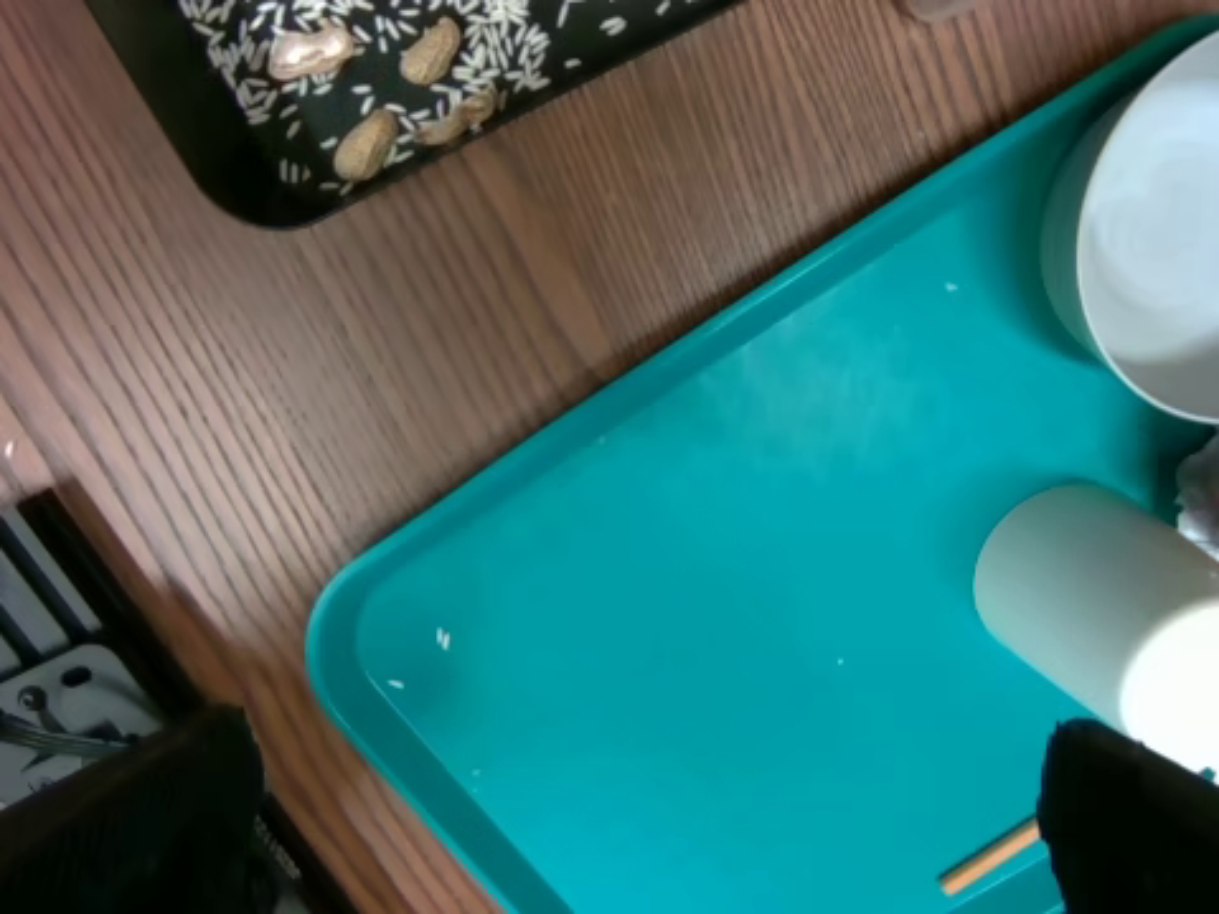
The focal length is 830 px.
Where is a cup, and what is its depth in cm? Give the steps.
Pixel: (1111, 605)
Edge pixels: (1082, 705), (1197, 549)
Span in pixels = sqrt((1197 - 1082)^2 + (705 - 549)^2) = 194 px
Physical span ≈ 6.1 cm
Depth = focal length * physical span / span in pixels = 830 * 6.1 / 194 = 26.1 cm
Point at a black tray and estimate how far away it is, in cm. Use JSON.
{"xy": [173, 36], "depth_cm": 24.8}
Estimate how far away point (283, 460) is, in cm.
29.8
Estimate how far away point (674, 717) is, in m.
0.333
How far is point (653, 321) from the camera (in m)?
0.292
